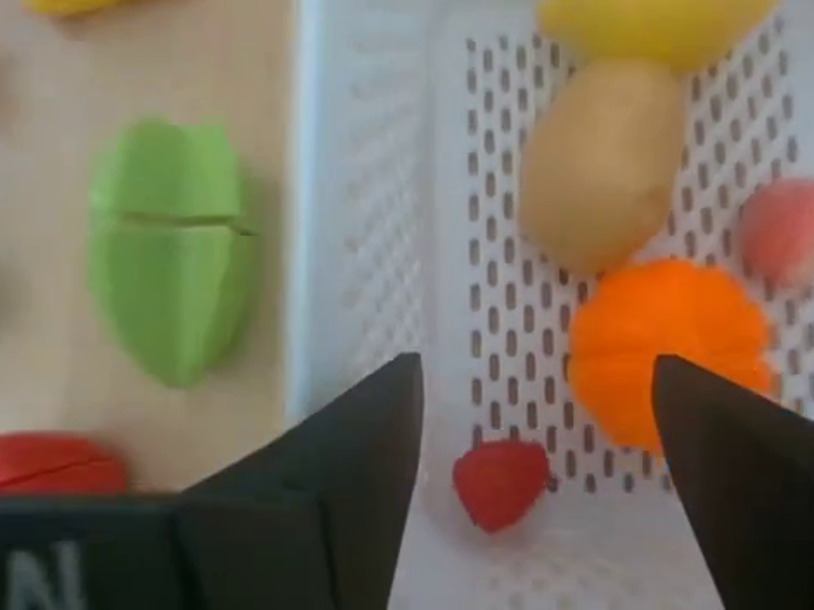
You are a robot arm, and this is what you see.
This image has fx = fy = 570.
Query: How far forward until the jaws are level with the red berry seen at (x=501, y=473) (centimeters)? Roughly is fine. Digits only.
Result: 4
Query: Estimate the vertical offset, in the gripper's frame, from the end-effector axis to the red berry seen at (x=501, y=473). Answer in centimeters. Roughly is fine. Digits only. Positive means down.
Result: 5
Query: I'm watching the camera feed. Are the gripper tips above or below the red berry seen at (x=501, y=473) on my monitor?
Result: above
